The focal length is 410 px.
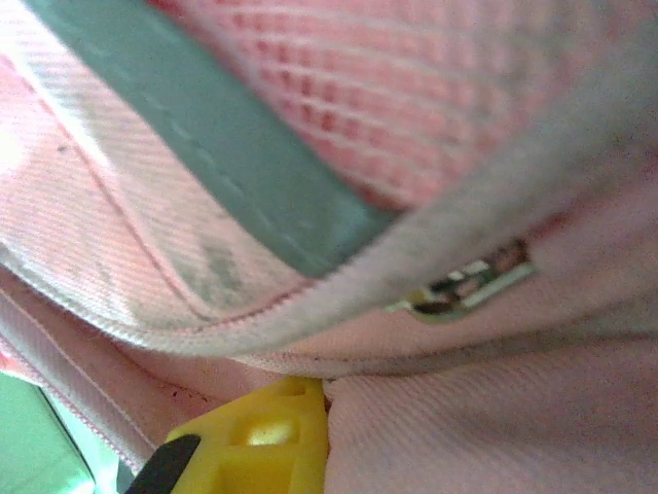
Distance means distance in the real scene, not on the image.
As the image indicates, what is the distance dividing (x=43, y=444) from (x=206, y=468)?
0.49 m

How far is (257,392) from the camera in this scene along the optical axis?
3.13 inches

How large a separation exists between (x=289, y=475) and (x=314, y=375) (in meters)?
0.02

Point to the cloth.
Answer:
(463, 413)

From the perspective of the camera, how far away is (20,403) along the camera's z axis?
16.68 inches

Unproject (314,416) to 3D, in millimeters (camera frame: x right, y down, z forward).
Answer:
(-2, 29, 70)

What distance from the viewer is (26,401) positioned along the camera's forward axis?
16.83 inches

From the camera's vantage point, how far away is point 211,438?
6.3 cm

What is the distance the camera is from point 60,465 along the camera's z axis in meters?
0.42

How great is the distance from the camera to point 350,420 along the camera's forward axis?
63mm

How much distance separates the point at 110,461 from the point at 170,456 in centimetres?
39.7

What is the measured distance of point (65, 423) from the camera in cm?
42.7

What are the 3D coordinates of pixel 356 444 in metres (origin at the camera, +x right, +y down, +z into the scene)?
(0.004, 0.030, 0.061)

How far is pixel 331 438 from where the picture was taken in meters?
0.06
